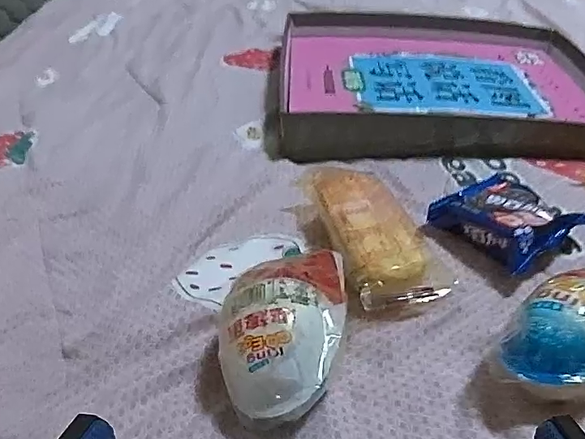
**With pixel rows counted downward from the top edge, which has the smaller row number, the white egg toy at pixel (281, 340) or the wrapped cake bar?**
the wrapped cake bar

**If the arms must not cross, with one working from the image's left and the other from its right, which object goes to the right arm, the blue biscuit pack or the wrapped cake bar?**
the blue biscuit pack

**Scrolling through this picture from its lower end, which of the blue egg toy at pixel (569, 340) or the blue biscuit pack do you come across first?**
the blue egg toy

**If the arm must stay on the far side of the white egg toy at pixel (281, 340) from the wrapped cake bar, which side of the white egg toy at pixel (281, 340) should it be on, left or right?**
left

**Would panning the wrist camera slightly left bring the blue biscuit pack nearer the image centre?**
no

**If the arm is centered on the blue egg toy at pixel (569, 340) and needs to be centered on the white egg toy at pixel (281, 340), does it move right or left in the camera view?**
left

